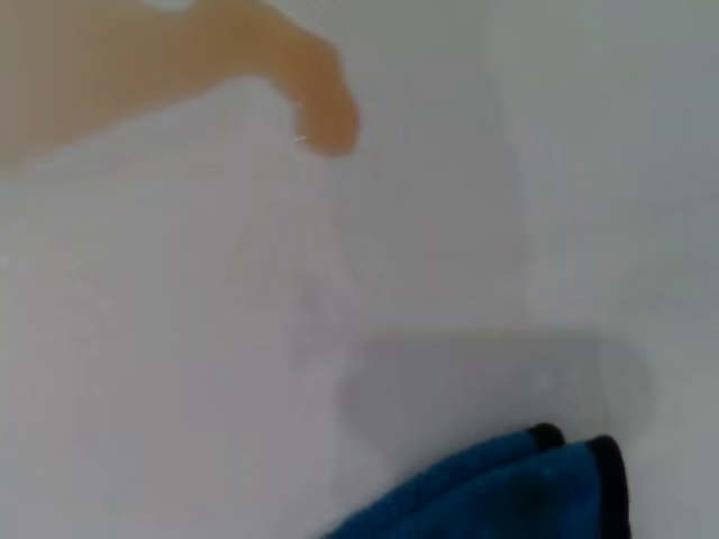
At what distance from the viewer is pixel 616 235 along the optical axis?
237mm

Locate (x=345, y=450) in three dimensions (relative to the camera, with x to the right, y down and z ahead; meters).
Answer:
(-0.007, 0.055, 0.207)

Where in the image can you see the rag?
(506,494)

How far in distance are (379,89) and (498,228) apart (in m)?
0.059

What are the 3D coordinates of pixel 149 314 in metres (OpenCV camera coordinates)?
(-0.062, 0.012, 0.194)

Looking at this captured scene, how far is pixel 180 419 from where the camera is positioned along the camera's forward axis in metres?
0.195

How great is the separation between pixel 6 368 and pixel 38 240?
0.035m

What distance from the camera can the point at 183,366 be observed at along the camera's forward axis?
0.196 meters

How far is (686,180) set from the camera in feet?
0.813

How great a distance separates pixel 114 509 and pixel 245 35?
14.2 centimetres

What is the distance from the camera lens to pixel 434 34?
221 mm

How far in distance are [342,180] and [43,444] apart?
112 millimetres

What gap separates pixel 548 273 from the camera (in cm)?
22.8

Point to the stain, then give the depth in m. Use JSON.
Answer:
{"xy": [305, 91], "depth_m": 0.210}

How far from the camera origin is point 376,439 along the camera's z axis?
0.210 metres

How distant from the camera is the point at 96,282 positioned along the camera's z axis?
0.627ft
